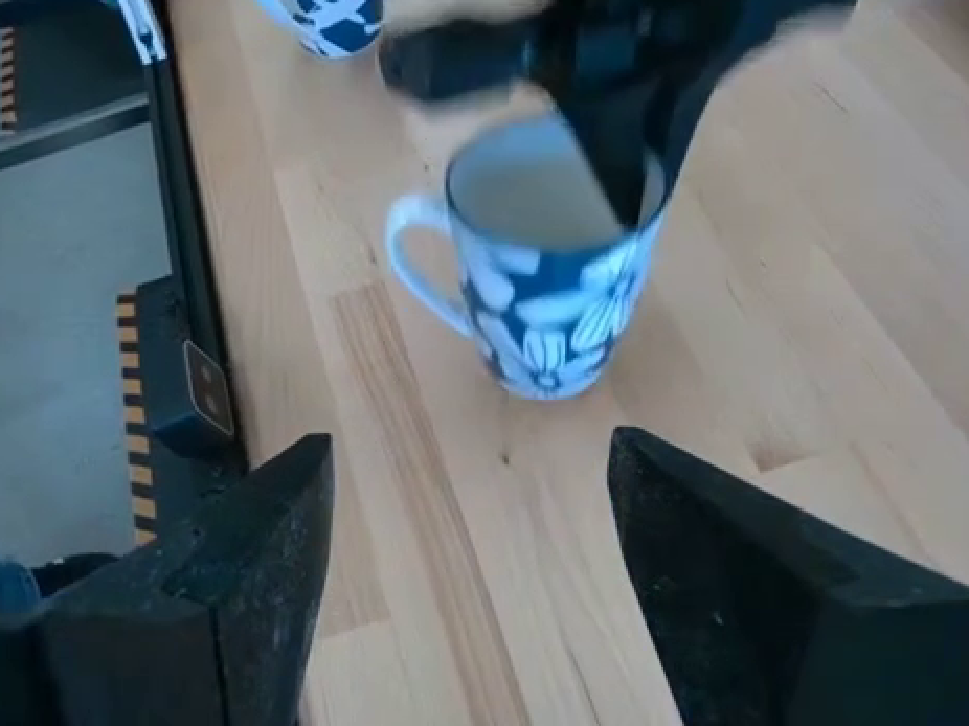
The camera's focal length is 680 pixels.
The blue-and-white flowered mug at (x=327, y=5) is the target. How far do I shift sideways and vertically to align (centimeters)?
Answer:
Left 6.4cm; up 11.2cm.
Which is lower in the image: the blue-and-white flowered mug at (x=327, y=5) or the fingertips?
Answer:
The fingertips.
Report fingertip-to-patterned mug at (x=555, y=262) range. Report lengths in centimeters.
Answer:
About 14.2cm.
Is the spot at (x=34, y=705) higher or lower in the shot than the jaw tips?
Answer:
Lower.
